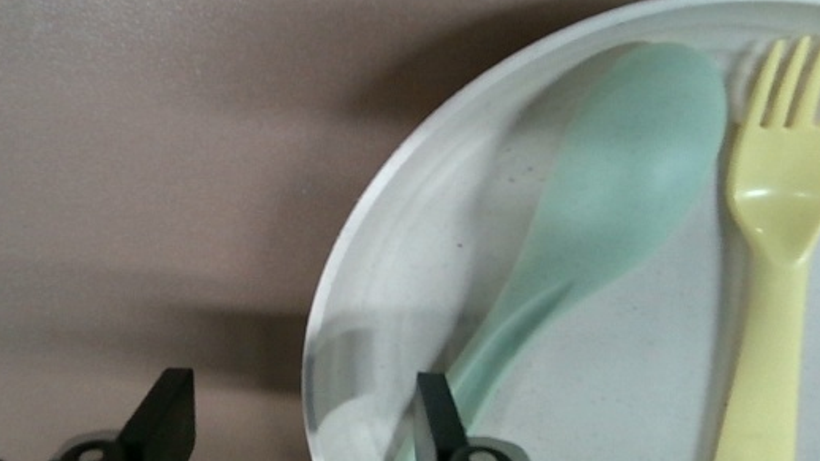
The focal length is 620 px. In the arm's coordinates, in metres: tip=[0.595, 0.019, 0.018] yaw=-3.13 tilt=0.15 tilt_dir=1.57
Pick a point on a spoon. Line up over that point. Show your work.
Spoon: at (641, 144)
Where the gripper would land: (304, 413)
Gap right in the image ~ 0.087 m
Gap up in the image ~ 0.073 m
Image right, in the arm's axes = (cos(yaw), sin(yaw)) = (cos(-3.13), sin(-3.13)) = (-1.000, -0.012)
Image up, in the arm's axes = (-sin(yaw), cos(yaw)) = (0.012, -1.000)
Move = gap right * image right + gap up * image up = 0.087 * (-1.000, -0.012) + 0.073 * (0.012, -1.000) = (-0.086, -0.074) m
Target = tip + move = (0.595, 0.019) + (-0.086, -0.074) = (0.509, -0.055) m
Distance to move = sqrt((-0.086)**2 + (-0.074)**2) = 0.113 m
Lined up before moving (within 0.02 m)? 0.113 >= 0.02, so no
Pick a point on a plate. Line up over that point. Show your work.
Plate: at (619, 384)
Where the gripper would land: (304, 413)
Gap right in the image ~ 0.095 m
Gap up in the image ~ -0.003 m
Image right, in the arm's axes = (cos(yaw), sin(yaw)) = (cos(-3.13), sin(-3.13)) = (-1.000, -0.012)
Image up, in the arm's axes = (-sin(yaw), cos(yaw)) = (0.012, -1.000)
Move = gap right * image right + gap up * image up = 0.095 * (-1.000, -0.012) + (-0.003) * (0.012, -1.000) = (-0.095, 0.002) m
Target = tip + move = (0.595, 0.019) + (-0.095, 0.002) = (0.500, 0.021) m
Distance to move = sqrt((-0.095)**2 + 0.002**2) = 0.095 m
Lined up before moving (within 0.02 m)? 0.095 >= 0.02, so no
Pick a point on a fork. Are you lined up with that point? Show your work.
Fork: at (785, 154)
Where the gripper would land: (304, 413)
Gap right in the image ~ 0.127 m
Gap up in the image ~ 0.070 m
Image right, in the arm's axes = (cos(yaw), sin(yaw)) = (cos(-3.13), sin(-3.13)) = (-1.000, -0.012)
Image up, in the arm's axes = (-sin(yaw), cos(yaw)) = (0.012, -1.000)
Move = gap right * image right + gap up * image up = 0.127 * (-1.000, -0.012) + 0.070 * (0.012, -1.000) = (-0.126, -0.072) m
Target = tip + move = (0.595, 0.019) + (-0.126, -0.072) = (0.469, -0.053) m
Distance to move = sqrt((-0.126)**2 + (-0.072)**2) = 0.145 m
Lined up (within 0.02 m)? 0.145 >= 0.02, so no
